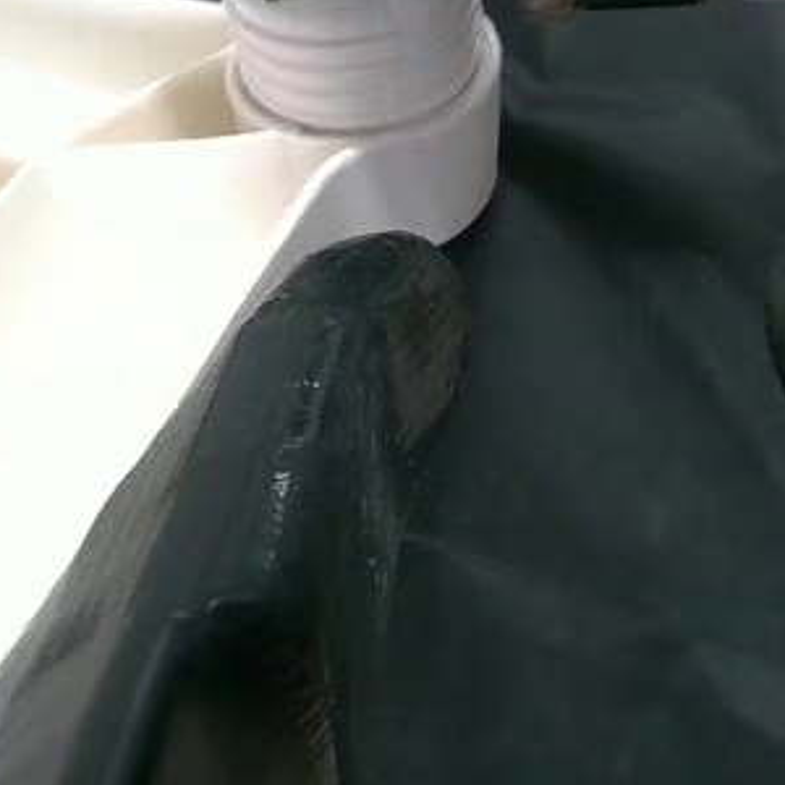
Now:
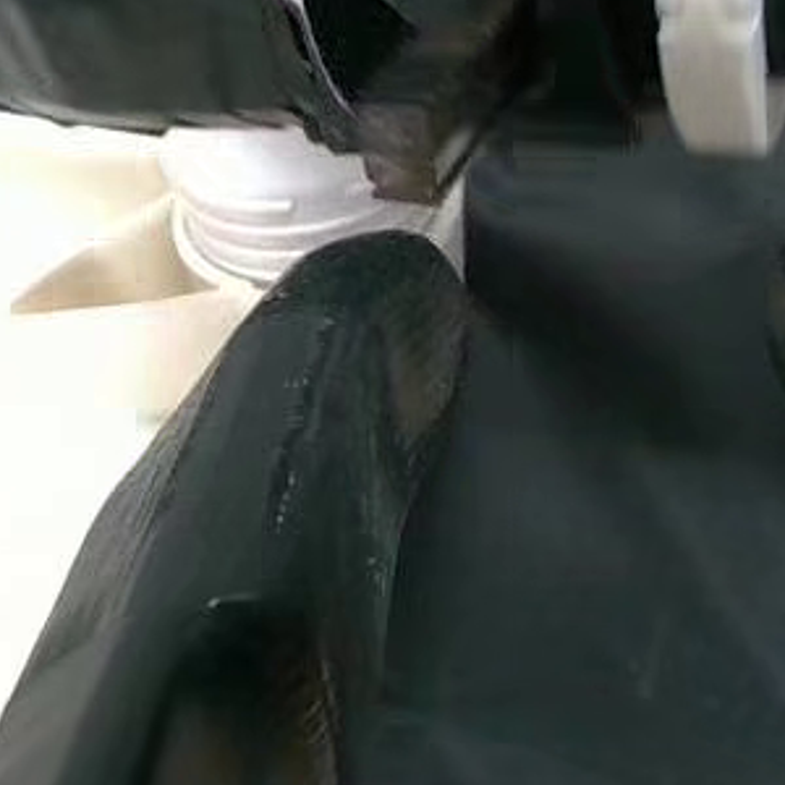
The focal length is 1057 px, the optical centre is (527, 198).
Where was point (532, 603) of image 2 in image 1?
[549, 448]
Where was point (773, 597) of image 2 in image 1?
[783, 453]
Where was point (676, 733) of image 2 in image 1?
[684, 567]
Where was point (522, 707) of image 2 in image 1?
[536, 538]
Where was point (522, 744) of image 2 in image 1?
[535, 570]
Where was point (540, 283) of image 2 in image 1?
[567, 168]
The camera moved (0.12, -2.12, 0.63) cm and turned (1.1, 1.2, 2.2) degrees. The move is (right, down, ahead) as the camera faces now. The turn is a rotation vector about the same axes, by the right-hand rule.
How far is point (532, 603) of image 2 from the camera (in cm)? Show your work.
In image 1: (549, 448)
Lens distortion: small
Without the rotation = (549, 448) rotated by (-1.1, -1.2, -2.2) degrees = (537, 469)
Shift in y = 469 − 603 = -134 px
Pixels from centre = 469 − 198 = 271 px
Depth = (focal length × move down − pixels from centre × move ahead) / shift = (1057 × (-2.12) − 271 × 0.63) / (-134) = (-2240.84 − 170.73) / (-134) = -2411.57 / (-134) = 18.0 cm
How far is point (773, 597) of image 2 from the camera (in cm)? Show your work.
In image 1: (783, 453)
Lens distortion: small
Without the rotation = (783, 453) rotated by (-1.1, -1.2, -2.2) degrees = (771, 464)
Shift in y = 464 − 597 = -133 px
Pixels from centre = 464 − 198 = 266 px
Depth = (focal length × move down − pixels from centre × move ahead) / shift = (1057 × (-2.12) − 266 × 0.63) / (-133) = (-2240.84 − 167.58) / (-133) = -2408.42 / (-133) = 18.1 cm
